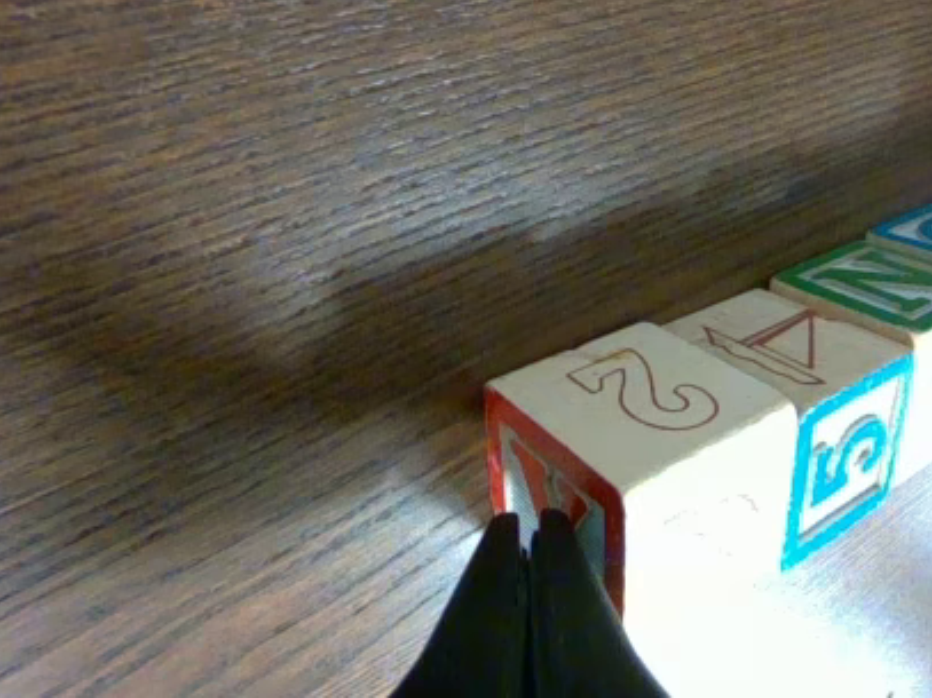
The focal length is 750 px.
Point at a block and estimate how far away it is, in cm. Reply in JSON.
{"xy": [825, 362], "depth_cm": 11.1}
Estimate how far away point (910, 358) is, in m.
0.11
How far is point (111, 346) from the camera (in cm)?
7.5
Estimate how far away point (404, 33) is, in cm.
8.3
